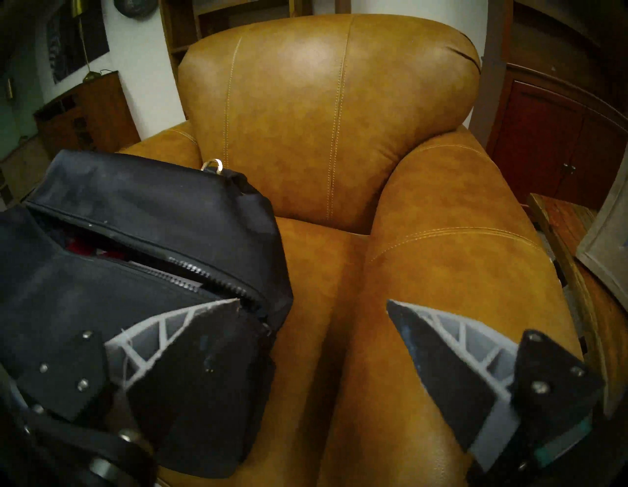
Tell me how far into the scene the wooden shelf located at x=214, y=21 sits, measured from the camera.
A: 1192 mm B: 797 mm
A
